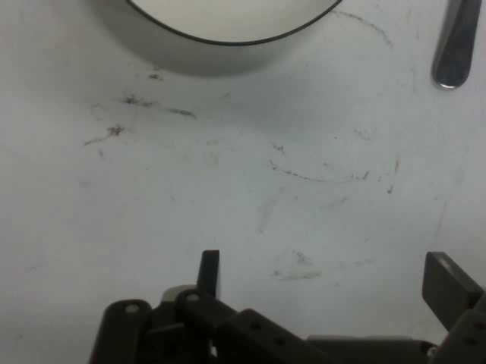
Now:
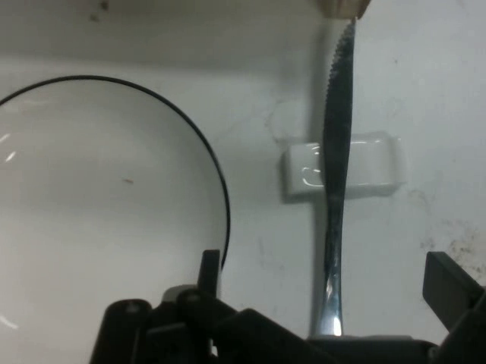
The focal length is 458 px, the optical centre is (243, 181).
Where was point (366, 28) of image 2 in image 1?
out of view
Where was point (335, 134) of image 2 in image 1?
out of view
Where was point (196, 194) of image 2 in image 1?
out of view
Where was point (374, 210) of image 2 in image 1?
out of view
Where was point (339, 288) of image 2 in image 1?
out of view
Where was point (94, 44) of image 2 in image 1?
out of view
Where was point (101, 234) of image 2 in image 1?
out of view
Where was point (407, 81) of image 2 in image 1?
out of view
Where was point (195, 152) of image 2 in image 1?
out of view
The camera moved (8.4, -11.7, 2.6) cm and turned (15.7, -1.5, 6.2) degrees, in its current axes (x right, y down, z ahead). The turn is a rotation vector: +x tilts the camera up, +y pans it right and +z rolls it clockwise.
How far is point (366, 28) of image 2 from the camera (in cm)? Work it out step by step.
Same point in image 1: out of view, so can't triangulate
Estimated depth ~ 31.6 cm
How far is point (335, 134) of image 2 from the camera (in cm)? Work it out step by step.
Same point in image 1: out of view, so can't triangulate
Estimated depth ~ 29.5 cm
